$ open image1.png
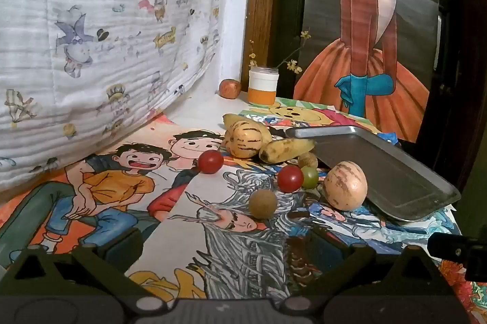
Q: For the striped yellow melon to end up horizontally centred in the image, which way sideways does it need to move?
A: left
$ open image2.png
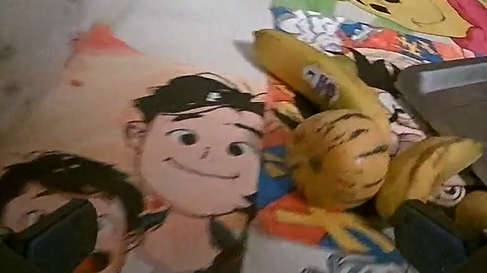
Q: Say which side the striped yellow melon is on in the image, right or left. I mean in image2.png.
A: right
